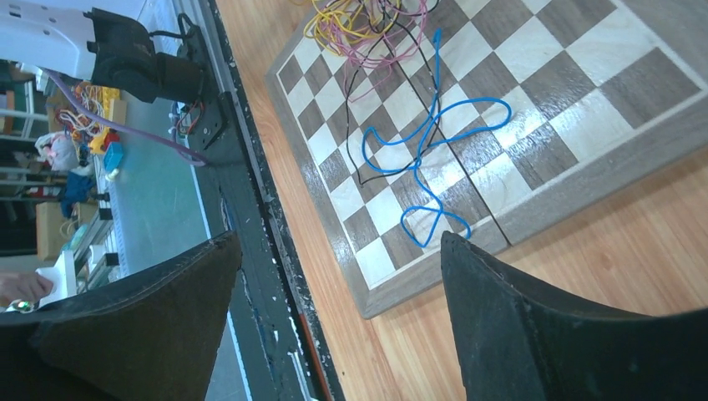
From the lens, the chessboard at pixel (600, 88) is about 198 millimeters away.
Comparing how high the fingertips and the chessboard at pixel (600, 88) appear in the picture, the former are lower.
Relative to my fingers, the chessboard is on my right.
